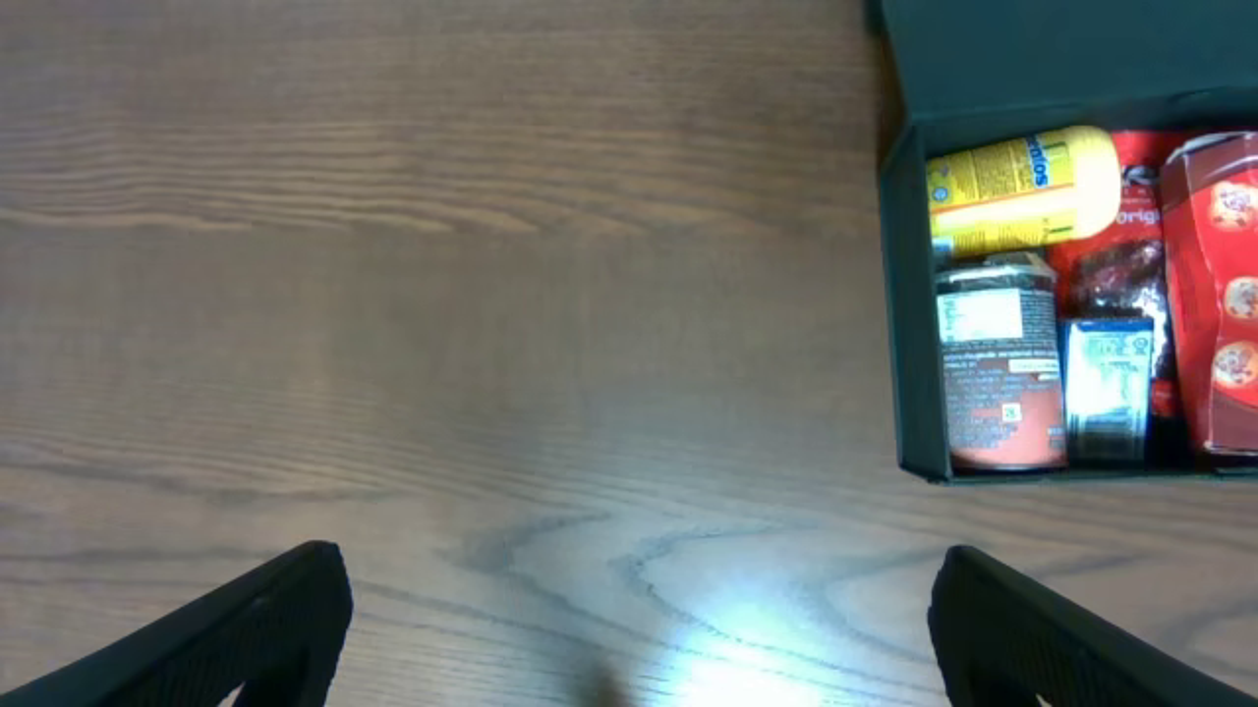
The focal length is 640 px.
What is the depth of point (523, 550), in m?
0.416
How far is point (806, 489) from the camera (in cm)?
38.9
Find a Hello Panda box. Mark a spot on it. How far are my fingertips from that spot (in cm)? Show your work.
Where the fingertips would meet: at (625, 578), depth: about 9.5 cm
Hello Panda box: at (1211, 165), depth: about 28.8 cm
Ahead = object depth - fingertip depth = 28.8 - 9.5 = 19.3 cm
Right of the fingertips: about 26.5 cm
Down from the fingertips: about -11.9 cm
Total distance = sqrt(ahead^2 + right^2 + down^2) = sqrt(19.3^2 + 26.5^2 + (-11.9)^2) = 34.9 cm
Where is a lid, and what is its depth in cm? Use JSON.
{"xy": [989, 52], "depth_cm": 32.2}
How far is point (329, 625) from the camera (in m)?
0.093
